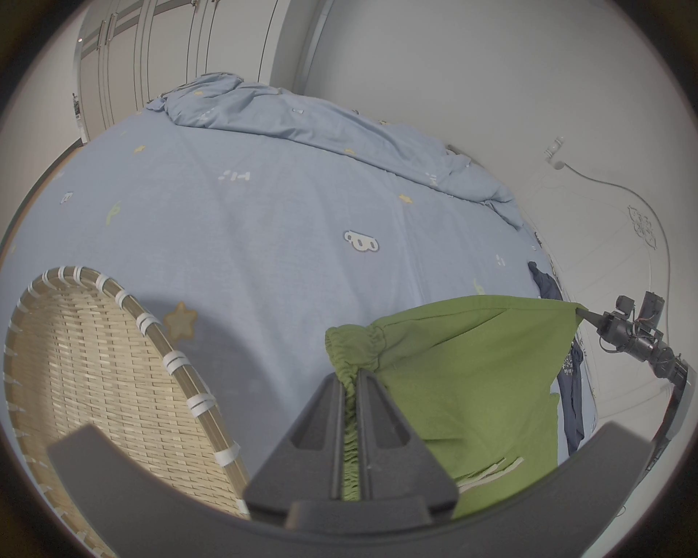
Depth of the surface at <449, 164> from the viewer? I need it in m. 0.501
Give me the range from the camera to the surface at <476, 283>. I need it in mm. 309
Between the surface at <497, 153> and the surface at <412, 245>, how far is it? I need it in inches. 69.1
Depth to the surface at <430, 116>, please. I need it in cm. 101.5
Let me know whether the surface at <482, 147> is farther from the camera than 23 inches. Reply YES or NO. YES
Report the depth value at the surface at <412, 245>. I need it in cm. 29.3
